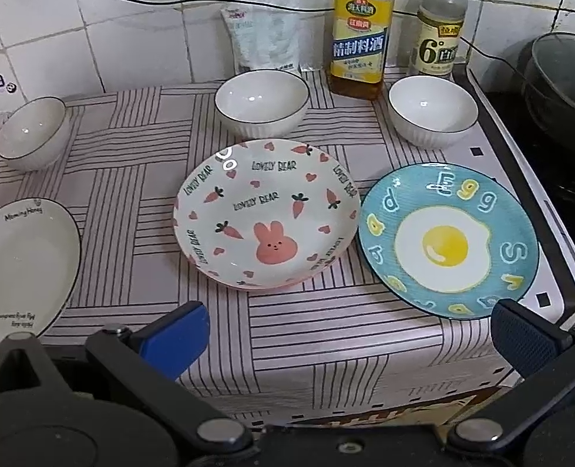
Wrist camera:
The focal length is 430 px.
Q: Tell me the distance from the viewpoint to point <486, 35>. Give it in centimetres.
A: 58.3
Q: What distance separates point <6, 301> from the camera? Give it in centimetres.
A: 43.4
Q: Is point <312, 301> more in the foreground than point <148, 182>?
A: Yep.
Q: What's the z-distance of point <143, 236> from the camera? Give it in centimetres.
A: 46.6
